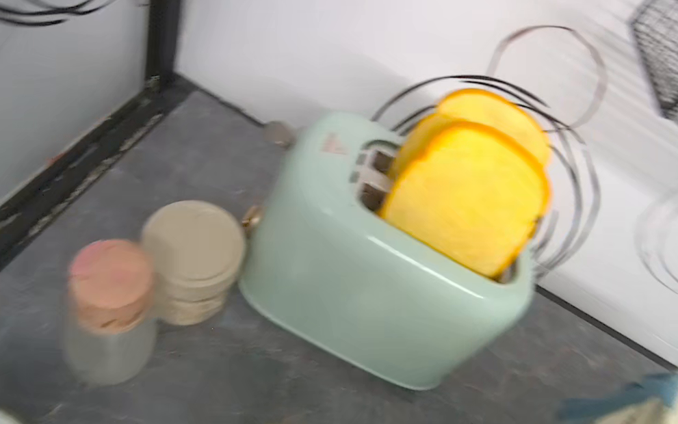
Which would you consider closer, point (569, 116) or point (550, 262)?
point (569, 116)

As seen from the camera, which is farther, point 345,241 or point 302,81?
point 302,81

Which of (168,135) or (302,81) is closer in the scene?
(168,135)

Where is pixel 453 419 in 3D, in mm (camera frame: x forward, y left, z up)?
(454, -115, -192)

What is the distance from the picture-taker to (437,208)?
34.1 cm

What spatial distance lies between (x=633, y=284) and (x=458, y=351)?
36.4 centimetres

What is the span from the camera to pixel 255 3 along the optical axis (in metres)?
0.539

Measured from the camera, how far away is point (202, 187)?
19.76 inches

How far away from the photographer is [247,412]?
1.275 ft

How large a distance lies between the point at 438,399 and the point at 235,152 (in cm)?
33.9

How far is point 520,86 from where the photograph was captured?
0.497 metres

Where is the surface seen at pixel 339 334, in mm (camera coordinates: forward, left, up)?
(404, -1, -100)

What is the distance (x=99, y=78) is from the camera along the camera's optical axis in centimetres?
51.7

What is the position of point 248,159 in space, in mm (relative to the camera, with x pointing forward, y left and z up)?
(548, 106, 59)

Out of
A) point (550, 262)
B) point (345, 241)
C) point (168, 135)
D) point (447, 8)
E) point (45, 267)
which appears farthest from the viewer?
point (550, 262)

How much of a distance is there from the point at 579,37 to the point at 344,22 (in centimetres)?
24.7

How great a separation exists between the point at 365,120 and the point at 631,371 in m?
0.483

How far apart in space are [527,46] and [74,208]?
46.7cm

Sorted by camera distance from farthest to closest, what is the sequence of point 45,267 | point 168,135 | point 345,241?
point 168,135 → point 45,267 → point 345,241

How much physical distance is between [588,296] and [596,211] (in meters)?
0.137

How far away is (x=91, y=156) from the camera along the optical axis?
51.6 cm

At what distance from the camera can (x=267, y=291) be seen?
401 mm

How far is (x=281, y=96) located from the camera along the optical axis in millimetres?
597
